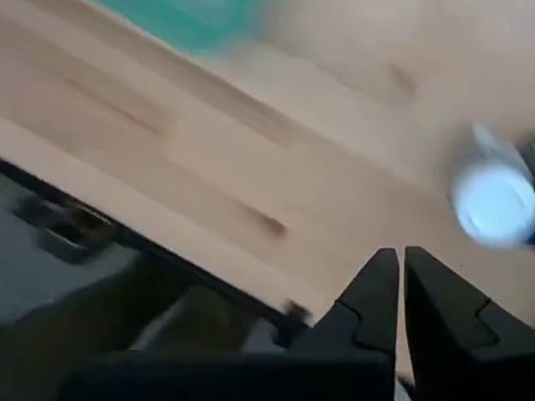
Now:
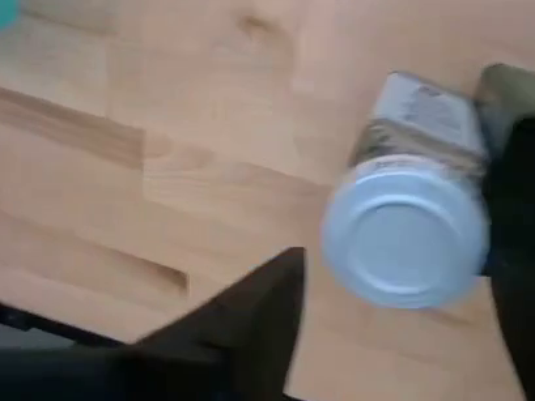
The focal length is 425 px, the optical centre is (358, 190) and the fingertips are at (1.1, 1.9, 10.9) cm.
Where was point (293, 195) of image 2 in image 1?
[389, 187]
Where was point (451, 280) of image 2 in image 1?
[518, 236]
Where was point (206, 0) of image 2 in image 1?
[373, 53]
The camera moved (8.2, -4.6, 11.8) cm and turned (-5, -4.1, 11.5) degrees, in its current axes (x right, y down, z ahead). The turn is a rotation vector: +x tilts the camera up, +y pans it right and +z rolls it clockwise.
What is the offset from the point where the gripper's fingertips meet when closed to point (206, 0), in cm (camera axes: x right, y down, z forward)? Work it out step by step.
Match in image 1: (373, 53)
Lens distortion: small
Without the rotation = (373, 53) rotated by (5, 4.1, -11.5) degrees = (372, 7)
Parallax in x = 372 - 206 = 166 px
Pixels from centre = 372 - 358 = 14 px
Depth = (focal length * move right - pixels from centre * move ahead) / parallax = (425 * 8.2 - 14 * 11.8) / 166 = (3485 - 165.2) / 166 = 3319.8 / 166 = 20.0 cm
Right of the camera = (x - centre x) * depth / focal length = (206 - 358) * 20.0 / 425 = -7.2 cm
Down from the camera = (y - centre y) * depth / focal length = (0 - 190) * 20.0 / 425 = -8.9 cm
Offset = (right, down, depth) - fingertips = (-7.2, -8.9, 20.0) - (1.1, 1.9, 10.9) = (-8.3, -10.8, 9.1) cm
Would closing now pinch that exact spot? no
